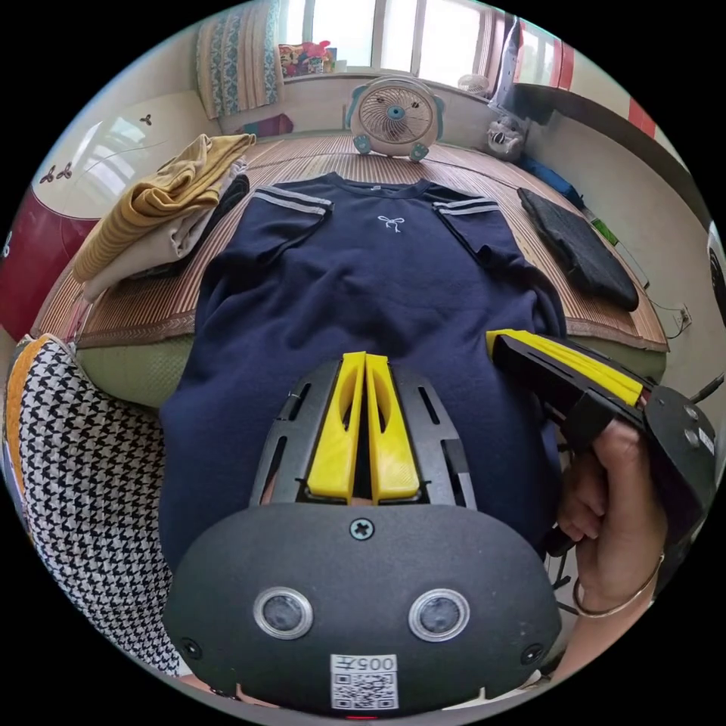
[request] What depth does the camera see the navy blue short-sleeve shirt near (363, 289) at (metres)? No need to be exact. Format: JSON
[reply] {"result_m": 0.23}
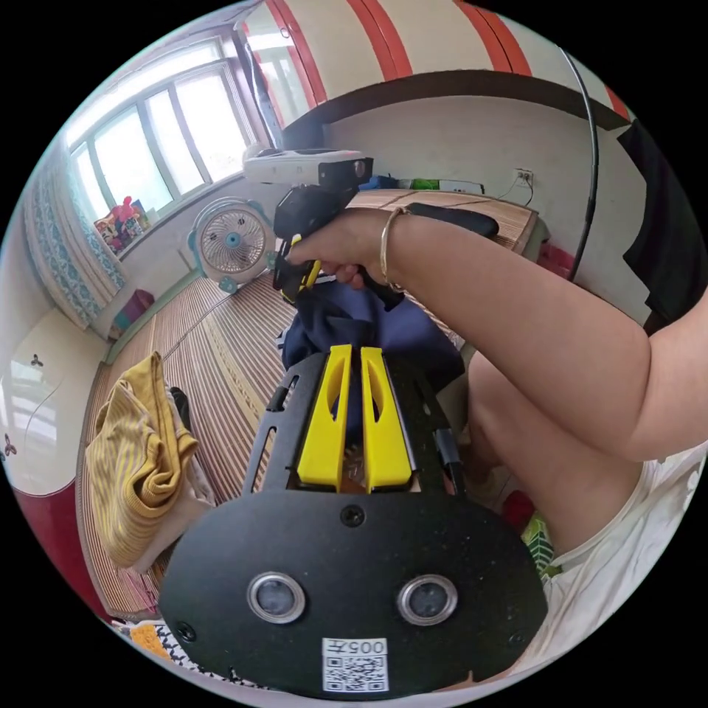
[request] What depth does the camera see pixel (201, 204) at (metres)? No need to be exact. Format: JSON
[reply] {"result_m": 1.02}
